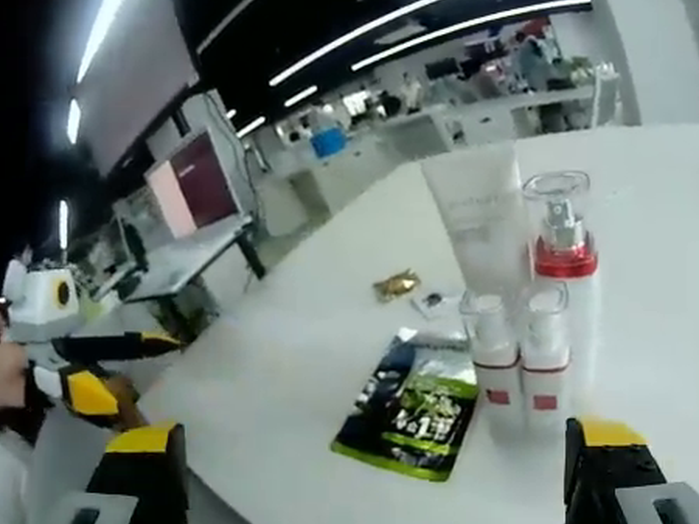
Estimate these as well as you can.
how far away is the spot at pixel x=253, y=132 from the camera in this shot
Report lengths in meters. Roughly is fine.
4.64 m
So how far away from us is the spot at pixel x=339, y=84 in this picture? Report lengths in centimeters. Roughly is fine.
421 cm
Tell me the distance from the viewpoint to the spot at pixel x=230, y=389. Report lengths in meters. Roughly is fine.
0.41 m
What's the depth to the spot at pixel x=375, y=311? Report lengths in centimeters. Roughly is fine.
43 cm
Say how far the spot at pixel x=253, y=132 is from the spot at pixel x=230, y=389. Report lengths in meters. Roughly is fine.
4.92 m
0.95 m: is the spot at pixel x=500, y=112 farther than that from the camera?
yes
